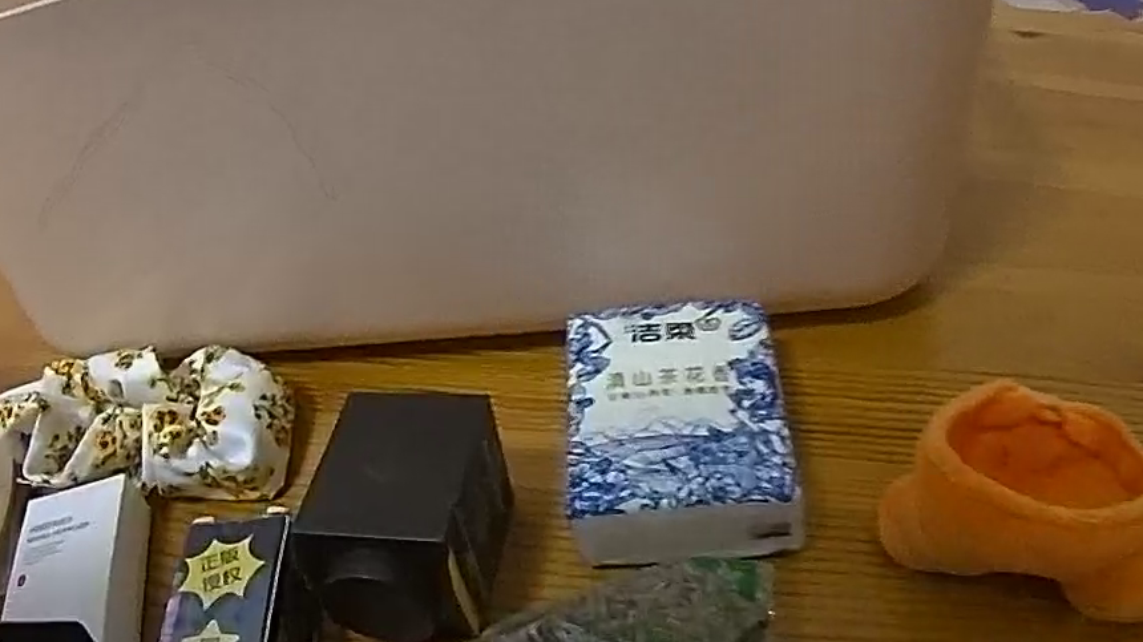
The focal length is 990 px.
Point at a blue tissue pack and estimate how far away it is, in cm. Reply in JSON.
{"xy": [682, 428], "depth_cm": 20.5}
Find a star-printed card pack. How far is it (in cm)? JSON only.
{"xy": [223, 621], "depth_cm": 17.2}
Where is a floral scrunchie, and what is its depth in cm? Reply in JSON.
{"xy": [164, 415], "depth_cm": 21.7}
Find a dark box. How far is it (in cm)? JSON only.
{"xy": [410, 515], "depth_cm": 17.8}
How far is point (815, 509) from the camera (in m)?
0.218
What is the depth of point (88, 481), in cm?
21.2
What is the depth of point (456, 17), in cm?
18.2
